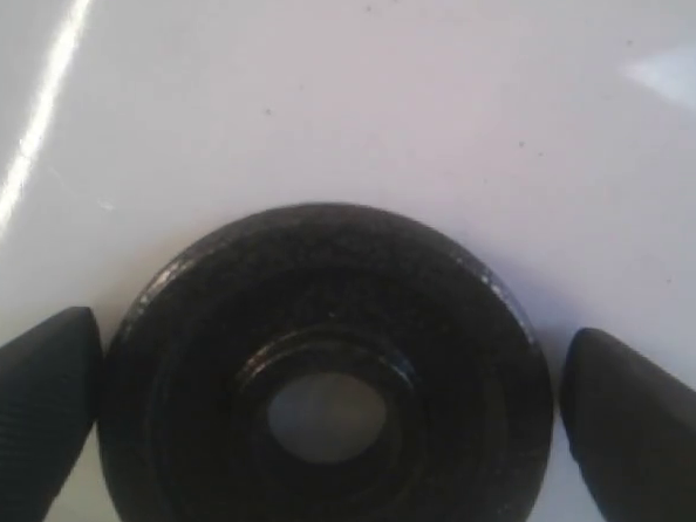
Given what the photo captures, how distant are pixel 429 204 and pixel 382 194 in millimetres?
10

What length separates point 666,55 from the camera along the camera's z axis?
12.2 cm

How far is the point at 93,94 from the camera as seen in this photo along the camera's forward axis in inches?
4.82

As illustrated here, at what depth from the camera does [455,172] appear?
0.412 feet

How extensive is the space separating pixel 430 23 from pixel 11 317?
111mm

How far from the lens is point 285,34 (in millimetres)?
121

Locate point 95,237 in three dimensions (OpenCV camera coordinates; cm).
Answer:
(-5.5, -0.5, 12.7)

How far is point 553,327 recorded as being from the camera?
0.13 m

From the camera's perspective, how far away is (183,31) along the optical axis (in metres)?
0.12

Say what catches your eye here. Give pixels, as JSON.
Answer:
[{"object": "black plate", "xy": [319, 267]}]

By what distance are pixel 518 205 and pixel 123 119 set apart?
0.288 feet

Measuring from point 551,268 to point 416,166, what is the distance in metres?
0.04

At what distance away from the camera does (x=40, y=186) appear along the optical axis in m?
0.12

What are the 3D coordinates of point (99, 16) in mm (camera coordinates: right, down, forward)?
(-53, -52, 120)

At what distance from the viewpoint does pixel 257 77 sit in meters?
0.12
